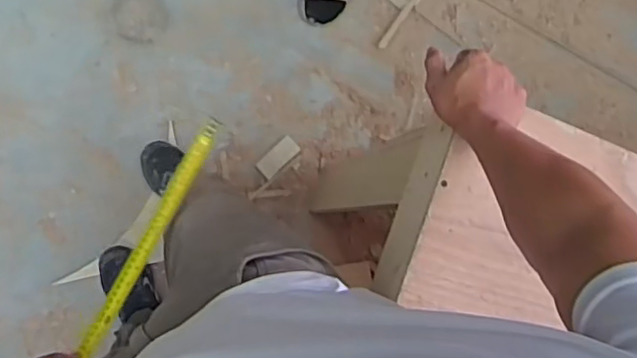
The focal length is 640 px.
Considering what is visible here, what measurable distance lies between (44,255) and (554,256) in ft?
3.965

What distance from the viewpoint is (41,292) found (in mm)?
1403

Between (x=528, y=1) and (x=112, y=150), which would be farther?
(x=528, y=1)

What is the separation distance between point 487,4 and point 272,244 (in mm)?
1168

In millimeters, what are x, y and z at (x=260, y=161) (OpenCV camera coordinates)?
(-139, -42, 1519)

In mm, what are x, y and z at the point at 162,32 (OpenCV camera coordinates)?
(-368, -345, 1475)

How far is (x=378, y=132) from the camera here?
5.240 ft

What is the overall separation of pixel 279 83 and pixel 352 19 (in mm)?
239

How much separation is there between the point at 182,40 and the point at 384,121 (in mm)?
531

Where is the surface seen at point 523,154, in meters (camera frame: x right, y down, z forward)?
(0.184, -0.022, 0.588)

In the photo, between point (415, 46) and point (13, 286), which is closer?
point (13, 286)

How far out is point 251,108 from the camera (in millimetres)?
1520

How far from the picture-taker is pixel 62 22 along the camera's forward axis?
1435 millimetres

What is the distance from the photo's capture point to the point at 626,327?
1.152 ft

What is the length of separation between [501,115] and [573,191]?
22.2cm

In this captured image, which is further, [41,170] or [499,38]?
[499,38]

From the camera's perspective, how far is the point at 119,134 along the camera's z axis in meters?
1.453

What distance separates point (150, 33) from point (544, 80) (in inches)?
40.64

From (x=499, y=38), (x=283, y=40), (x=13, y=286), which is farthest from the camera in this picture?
(x=499, y=38)

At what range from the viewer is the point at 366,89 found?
1590 mm

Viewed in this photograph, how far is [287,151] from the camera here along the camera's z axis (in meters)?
1.532

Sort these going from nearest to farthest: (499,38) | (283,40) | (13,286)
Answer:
(13,286)
(283,40)
(499,38)

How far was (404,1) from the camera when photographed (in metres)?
1.607
